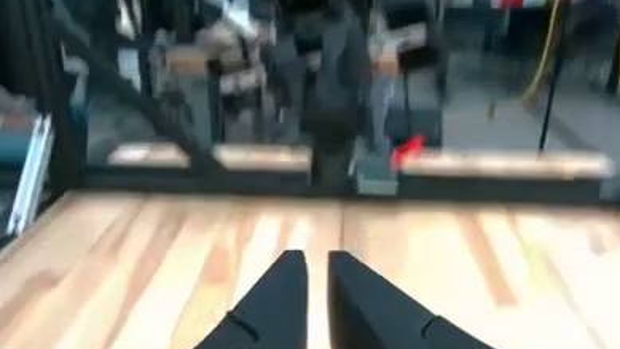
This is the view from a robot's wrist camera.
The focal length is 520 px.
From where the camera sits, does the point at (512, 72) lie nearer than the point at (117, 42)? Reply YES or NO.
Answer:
NO
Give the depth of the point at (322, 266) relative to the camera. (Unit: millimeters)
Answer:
535 millimetres
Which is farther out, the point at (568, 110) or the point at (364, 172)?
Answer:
The point at (568, 110)
